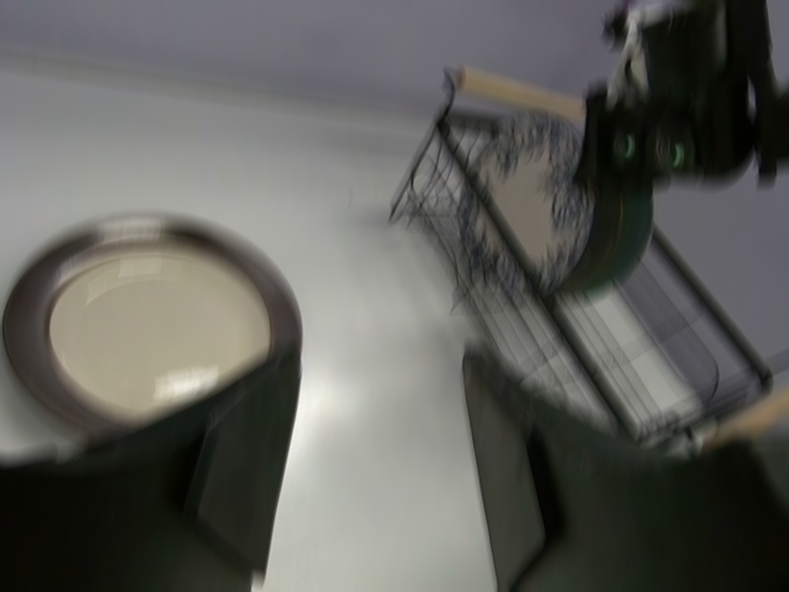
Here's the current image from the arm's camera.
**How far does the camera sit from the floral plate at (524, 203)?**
Seen from the camera, the floral plate at (524, 203) lies at a depth of 0.536m.

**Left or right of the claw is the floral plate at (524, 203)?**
Compared with the jaws, the floral plate at (524, 203) is off to the right.

